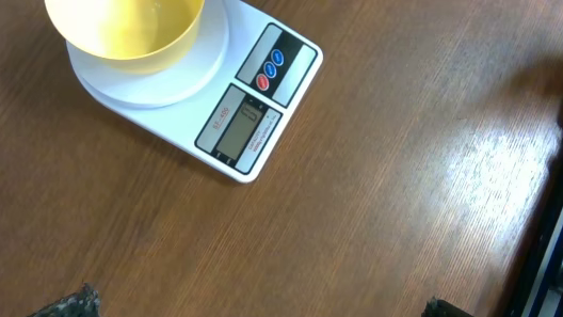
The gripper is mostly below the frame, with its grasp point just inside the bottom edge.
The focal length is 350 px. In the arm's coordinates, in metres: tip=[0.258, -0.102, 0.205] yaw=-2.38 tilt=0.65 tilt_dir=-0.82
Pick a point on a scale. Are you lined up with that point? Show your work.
Scale: at (218, 102)
Going straight down, the gripper lands at: (259, 276)
Error right in the picture ≈ -0.039 m
Error up in the picture ≈ 0.152 m
Picture right, in the arm's axes = (cos(yaw), sin(yaw)) = (cos(-2.38), sin(-2.38)) = (-0.724, -0.690)
Picture up, in the arm's axes = (-sin(yaw), cos(yaw)) = (0.690, -0.724)
Move = error right * picture right + error up * picture up = -0.039 * (-0.724, -0.690) + 0.152 * (0.690, -0.724) = (0.133, -0.083) m
Goal = tip + move = (0.258, -0.102) + (0.133, -0.083) = (0.391, -0.185) m
Distance to move = sqrt(0.133^2 + (-0.083)^2) = 0.157 m
Lined up (within 0.02 m)? 0.157 >= 0.02, so no
